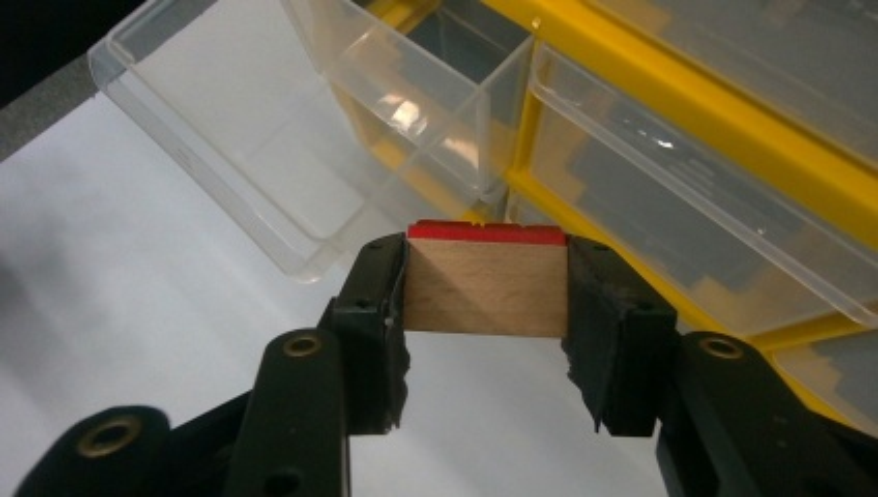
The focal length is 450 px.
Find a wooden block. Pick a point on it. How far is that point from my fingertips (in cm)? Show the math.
Where the fingertips would meet: at (473, 274), depth ≈ 11.2 cm
Wooden block: at (485, 274), depth ≈ 8.6 cm
Ahead = object depth − fingertip depth = 8.6 − 11.2 = -2.6 cm
Right of the fingertips ≈ 0.0 cm
Down from the fingertips ≈ -0.2 cm
Total distance = √(ahead² + right² + down²) = √((-2.6)² + 0.0² + (-0.2)²) = 2.6 cm
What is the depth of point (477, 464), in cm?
27.9
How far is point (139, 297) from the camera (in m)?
0.335
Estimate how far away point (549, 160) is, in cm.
18.7
